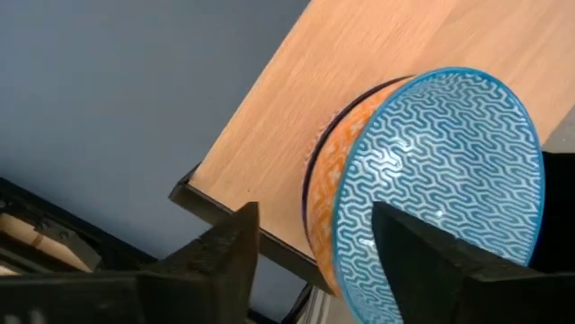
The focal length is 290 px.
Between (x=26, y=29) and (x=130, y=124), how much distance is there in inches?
4.96

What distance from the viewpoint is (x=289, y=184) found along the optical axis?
19.0cm

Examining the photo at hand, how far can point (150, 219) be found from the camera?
331 millimetres

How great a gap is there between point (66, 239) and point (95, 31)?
0.22m

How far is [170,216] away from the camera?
13.16 inches

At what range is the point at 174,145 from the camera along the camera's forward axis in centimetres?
32.1

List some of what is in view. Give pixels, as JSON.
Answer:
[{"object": "blue patterned bowl", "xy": [431, 180]}]

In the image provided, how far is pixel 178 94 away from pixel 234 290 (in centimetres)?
28.1

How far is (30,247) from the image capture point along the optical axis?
31.4 centimetres

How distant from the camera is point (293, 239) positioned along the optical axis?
0.610 feet

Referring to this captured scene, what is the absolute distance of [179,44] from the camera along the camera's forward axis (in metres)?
0.30

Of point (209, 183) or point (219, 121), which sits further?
point (219, 121)

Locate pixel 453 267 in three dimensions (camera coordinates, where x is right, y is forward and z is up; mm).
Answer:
(35, 62, -22)

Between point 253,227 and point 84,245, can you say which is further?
point 84,245

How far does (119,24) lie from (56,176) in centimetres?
17.4

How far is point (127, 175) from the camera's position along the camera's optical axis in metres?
0.32

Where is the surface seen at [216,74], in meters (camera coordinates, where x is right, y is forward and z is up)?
(-0.080, 0.314, 0.099)

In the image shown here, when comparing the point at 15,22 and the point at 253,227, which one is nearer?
the point at 253,227
